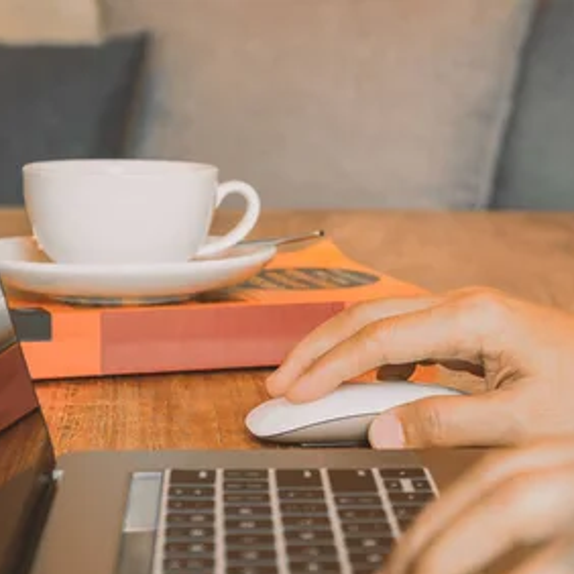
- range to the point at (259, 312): 0.897m
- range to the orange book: 0.889m
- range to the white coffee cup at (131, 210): 0.906m
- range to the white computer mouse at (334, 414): 0.789m
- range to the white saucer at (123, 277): 0.881m
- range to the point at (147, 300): 0.911m
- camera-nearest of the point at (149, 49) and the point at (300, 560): the point at (300, 560)
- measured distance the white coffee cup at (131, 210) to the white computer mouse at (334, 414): 0.187m
